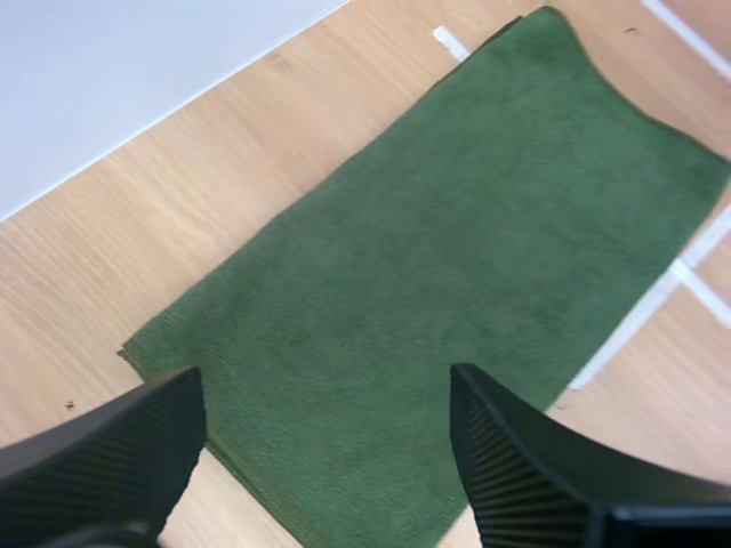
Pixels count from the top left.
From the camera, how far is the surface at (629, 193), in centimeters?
About 28.6 cm.
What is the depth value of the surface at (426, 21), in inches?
Looks like 12.3 in.
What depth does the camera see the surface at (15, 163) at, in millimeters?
Looks like 268 mm.
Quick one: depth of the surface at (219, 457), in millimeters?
About 238 mm.
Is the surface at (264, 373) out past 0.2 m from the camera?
Yes
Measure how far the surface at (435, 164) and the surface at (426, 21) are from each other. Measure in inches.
roughly 4.4 in
